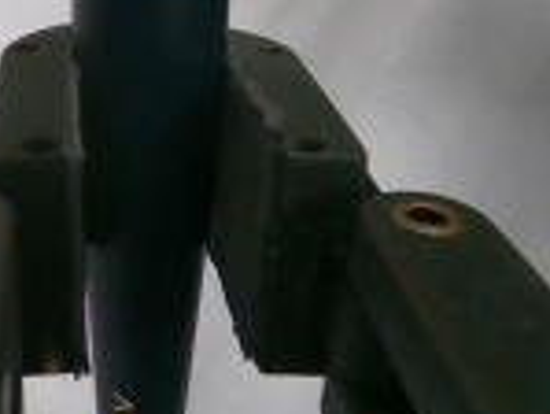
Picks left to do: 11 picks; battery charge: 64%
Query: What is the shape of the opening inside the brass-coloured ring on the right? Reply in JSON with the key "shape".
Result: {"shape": "round"}
Query: What depth does the camera see the spot at pixel <119, 375> at? No need to be exact. Say it as you would aloud.
Result: twelve centimetres
Query: Along the viewing direction, how far away is the spot @ <149, 212>? No need to be exact. Say it as you would aloud.
Result: ten centimetres
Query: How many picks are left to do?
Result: There are 11 picks left to do.
Query: What's the z-distance of the spot at pixel <544, 90> from the camera? No need to be exact. Say it as you would aloud.
Result: twenty-eight centimetres
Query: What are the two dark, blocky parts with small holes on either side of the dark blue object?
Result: Gripper jaws
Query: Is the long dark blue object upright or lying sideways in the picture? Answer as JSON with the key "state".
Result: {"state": "upright"}
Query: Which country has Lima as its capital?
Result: Lima is the capital of Peru.
